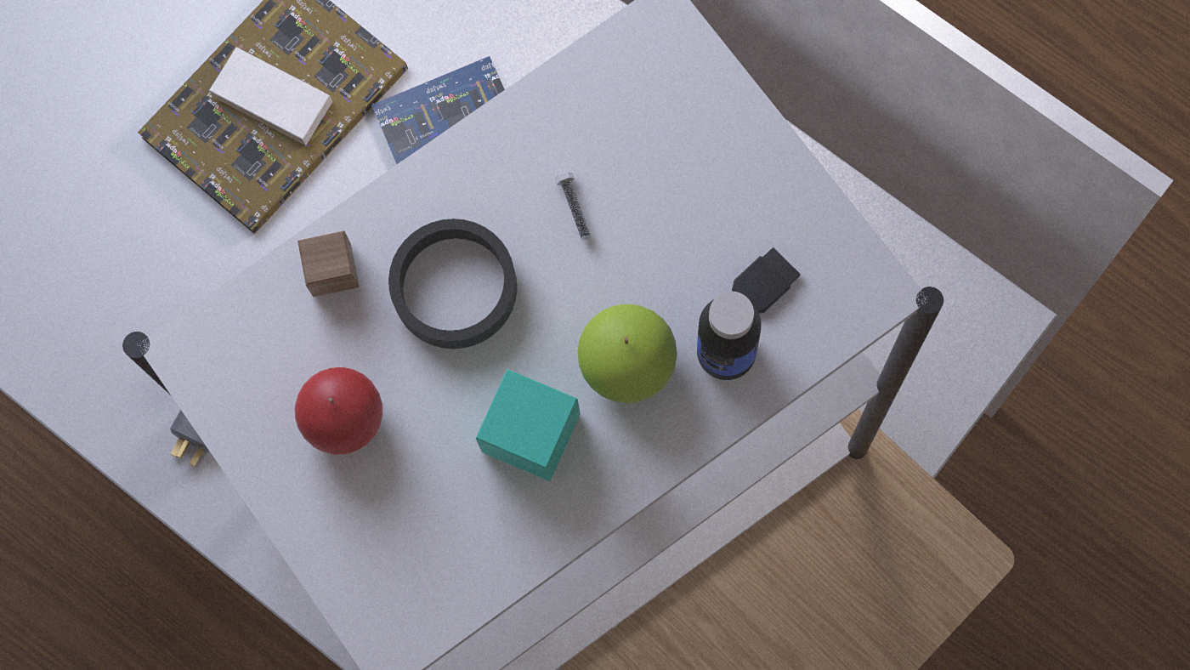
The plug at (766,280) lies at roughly 1.5 meters from the camera.
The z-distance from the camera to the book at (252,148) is 2.1 meters.
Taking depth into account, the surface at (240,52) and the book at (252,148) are 0.1 meters apart.
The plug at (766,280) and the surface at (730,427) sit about 0.1 meters from each other.
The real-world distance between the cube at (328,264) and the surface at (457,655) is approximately 0.4 meters.
